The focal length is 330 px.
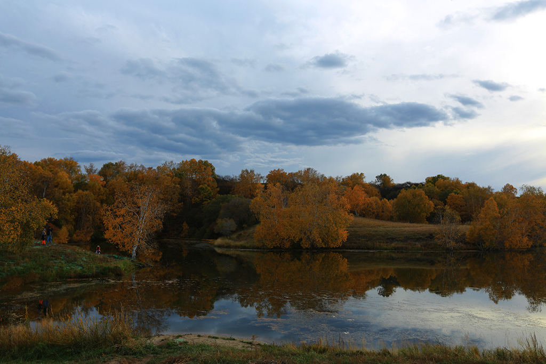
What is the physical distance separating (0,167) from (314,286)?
25198 millimetres

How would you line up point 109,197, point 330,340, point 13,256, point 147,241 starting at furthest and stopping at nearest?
point 109,197 > point 147,241 > point 13,256 > point 330,340

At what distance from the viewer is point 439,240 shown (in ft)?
177

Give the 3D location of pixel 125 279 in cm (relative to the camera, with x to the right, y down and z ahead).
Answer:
(-1260, 834, 2800)

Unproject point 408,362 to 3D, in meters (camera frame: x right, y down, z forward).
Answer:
(3.81, 5.09, 9.23)

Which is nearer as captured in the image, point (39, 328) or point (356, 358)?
point (356, 358)

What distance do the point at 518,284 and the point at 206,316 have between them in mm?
25389

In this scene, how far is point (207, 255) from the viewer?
51250mm

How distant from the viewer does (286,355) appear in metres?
10.0

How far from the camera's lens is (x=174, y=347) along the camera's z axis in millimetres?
11133

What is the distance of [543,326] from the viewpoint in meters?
16.1

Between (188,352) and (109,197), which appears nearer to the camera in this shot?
(188,352)

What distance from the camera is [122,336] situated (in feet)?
35.7

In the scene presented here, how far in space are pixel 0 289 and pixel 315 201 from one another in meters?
42.7

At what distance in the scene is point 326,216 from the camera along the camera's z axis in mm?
54875

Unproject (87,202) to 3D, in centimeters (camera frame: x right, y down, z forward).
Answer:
(-3664, 400, 6462)

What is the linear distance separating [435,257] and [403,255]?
4.31 m

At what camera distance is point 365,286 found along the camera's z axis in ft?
86.1

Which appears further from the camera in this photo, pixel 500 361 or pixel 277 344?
pixel 277 344

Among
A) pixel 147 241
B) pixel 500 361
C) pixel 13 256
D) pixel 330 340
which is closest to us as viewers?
pixel 500 361

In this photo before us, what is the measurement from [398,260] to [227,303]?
2905cm

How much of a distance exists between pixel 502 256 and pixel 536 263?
744 centimetres

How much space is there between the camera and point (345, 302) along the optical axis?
21.0 meters
